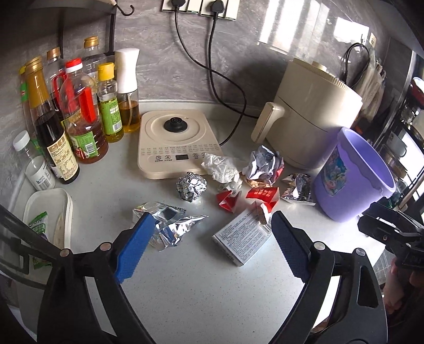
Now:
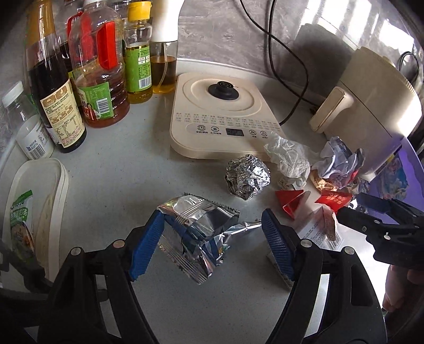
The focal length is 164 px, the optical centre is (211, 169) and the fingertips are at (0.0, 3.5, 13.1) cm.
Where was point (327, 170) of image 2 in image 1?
[251, 173]
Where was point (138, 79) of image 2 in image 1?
[112, 124]
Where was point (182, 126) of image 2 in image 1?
[145, 158]
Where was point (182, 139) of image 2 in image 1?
[145, 167]
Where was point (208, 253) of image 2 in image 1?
[167, 238]
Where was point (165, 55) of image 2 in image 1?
[130, 102]
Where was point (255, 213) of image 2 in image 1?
[201, 210]
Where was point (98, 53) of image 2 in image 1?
[82, 110]
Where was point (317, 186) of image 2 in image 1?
[252, 185]
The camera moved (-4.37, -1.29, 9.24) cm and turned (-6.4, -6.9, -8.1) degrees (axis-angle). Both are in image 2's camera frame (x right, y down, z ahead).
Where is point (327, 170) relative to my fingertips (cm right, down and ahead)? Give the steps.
Same point in image 1: (251, 173)
Lens distortion: too large to triangulate
Depth by eye ≈ 16.5 cm
Right of the camera ≈ 14.3 cm
Down from the camera ≈ 0.1 cm
From the fingertips = (right, down, depth) - fingertips = (14.3, 0.1, 16.5) - (0.0, 3.5, 13.1) = (14.3, -3.4, 3.4) cm
Between the fingers? no
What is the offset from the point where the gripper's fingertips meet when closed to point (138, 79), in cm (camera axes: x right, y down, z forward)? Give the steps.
Same point in image 1: (112, 124)
Lens distortion: too large to triangulate
Depth by eye ≈ 21.9 cm
Right of the camera ≈ -12.0 cm
Down from the camera ≈ -14.9 cm
From the fingertips = (right, down, depth) - fingertips = (-12.0, -14.9, 21.9) - (0.0, 3.5, 13.1) = (-12.0, -18.4, 8.8) cm
Between the fingers? no
